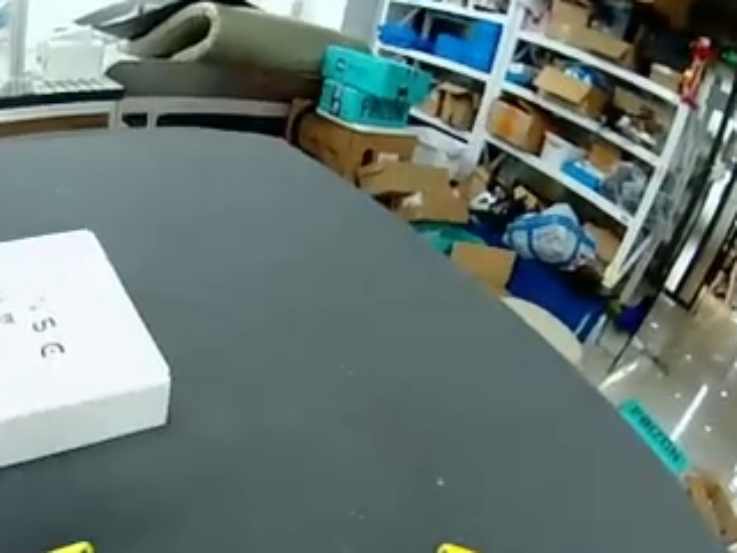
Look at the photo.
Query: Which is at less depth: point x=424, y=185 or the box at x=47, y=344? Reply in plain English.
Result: Pretty sure it's the box at x=47, y=344.
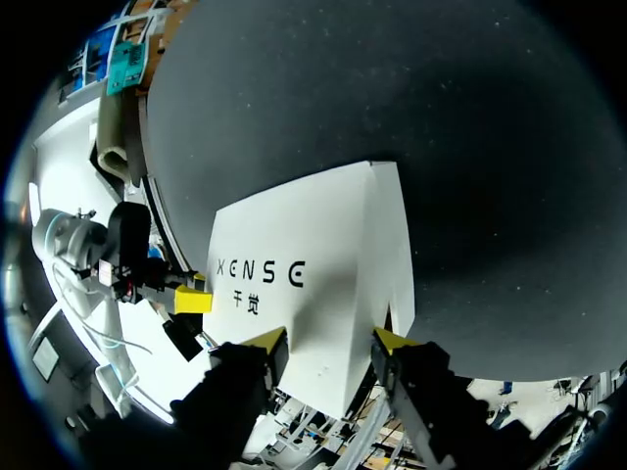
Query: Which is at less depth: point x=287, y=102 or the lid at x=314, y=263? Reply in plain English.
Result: Pretty sure it's the lid at x=314, y=263.
